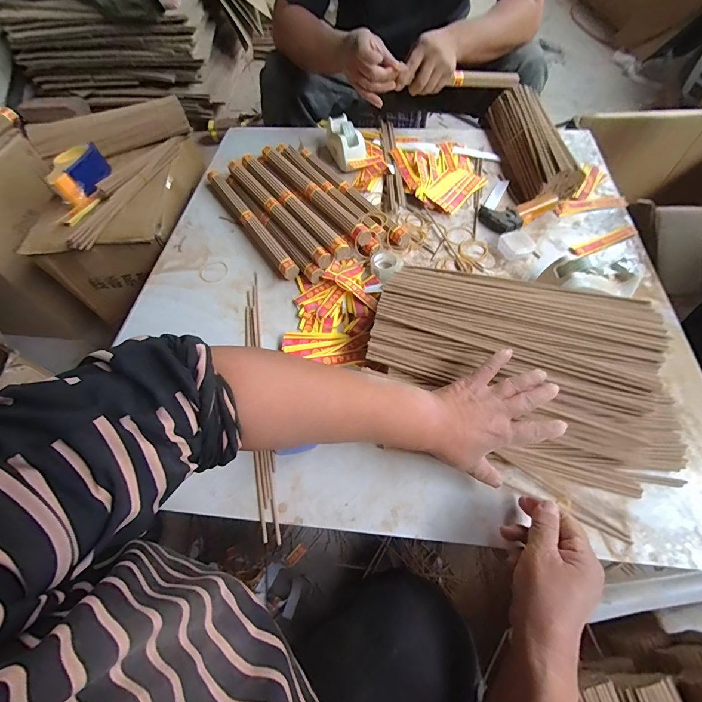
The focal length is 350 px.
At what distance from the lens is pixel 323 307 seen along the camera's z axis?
50.2 centimetres

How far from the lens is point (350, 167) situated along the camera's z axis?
66.0cm

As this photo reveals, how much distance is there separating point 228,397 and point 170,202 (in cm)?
70.0

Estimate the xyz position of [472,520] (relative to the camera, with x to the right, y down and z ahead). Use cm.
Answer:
(12.8, 17.8, 36.3)

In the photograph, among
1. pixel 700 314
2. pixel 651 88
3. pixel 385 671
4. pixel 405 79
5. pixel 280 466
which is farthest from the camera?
pixel 651 88

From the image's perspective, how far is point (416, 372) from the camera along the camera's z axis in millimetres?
413

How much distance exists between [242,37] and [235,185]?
1.43 meters

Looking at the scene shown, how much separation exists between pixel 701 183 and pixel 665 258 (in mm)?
486

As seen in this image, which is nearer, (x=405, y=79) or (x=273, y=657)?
(x=273, y=657)

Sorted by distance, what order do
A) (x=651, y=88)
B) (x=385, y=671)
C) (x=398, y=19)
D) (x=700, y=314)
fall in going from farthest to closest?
1. (x=651, y=88)
2. (x=398, y=19)
3. (x=700, y=314)
4. (x=385, y=671)

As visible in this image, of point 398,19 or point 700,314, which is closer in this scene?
point 700,314

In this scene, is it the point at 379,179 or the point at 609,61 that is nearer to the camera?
the point at 379,179

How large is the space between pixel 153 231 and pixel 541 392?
71.4 centimetres

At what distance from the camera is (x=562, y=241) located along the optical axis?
565 mm

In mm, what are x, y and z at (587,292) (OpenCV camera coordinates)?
(307, -76, 449)

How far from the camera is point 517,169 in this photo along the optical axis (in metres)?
0.64

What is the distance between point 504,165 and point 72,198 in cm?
85.2

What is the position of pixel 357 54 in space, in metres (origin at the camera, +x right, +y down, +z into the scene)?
(0.011, -0.522, 0.608)

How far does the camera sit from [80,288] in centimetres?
76.2

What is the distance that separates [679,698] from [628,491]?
30.1 cm

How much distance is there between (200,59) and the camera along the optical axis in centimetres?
134.4

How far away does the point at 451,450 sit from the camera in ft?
1.02

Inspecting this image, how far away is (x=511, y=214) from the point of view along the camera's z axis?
22.45 inches
